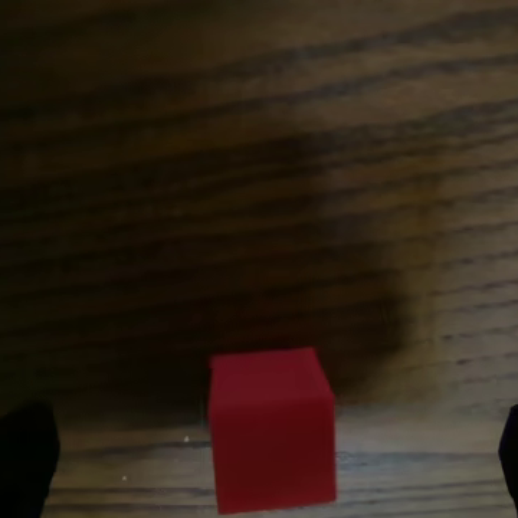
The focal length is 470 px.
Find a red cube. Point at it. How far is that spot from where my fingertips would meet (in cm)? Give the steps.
Where the fingertips would meet: at (274, 432), depth ~ 9.6 cm
Red cube: at (272, 429), depth ~ 9.3 cm
Ahead = object depth - fingertip depth = 9.3 - 9.6 = -0.3 cm
Right of the fingertips ~ 0.0 cm
Down from the fingertips ~ -0.2 cm
Straight-line distance = sqrt(ahead**2 + right**2 + down**2) = sqrt((-0.3)**2 + 0.0**2 + (-0.2)**2) = 0.4 cm
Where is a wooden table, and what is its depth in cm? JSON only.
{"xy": [472, 171], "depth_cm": 11.7}
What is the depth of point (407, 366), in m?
0.124
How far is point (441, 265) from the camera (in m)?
0.120
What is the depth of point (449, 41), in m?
0.111
